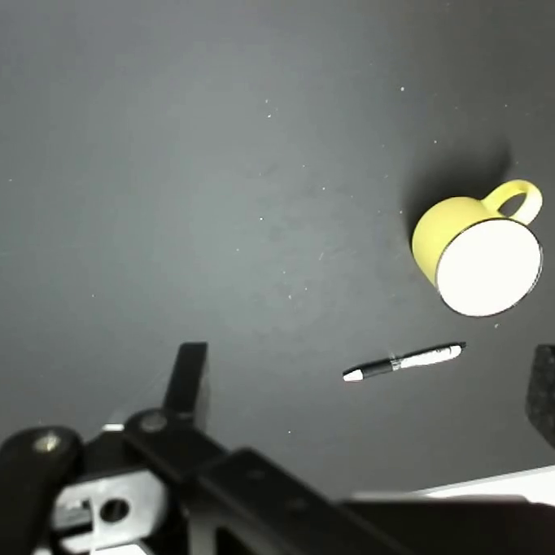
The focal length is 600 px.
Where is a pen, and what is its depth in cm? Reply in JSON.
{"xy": [404, 361], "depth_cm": 66.3}
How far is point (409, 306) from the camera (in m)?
0.64
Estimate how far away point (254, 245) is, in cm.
58.7
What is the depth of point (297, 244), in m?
0.59
